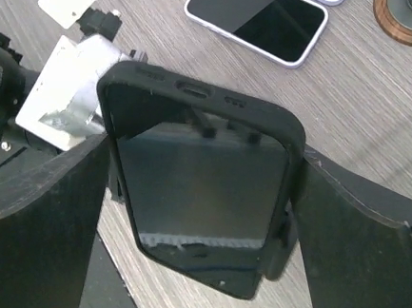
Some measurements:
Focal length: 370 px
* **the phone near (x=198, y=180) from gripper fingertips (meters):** 0.013
